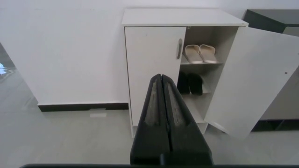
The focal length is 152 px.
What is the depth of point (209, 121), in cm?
81.7
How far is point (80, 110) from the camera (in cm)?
101.5
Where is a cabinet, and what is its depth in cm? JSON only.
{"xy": [182, 18], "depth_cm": 54.8}
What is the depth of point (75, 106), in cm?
99.6
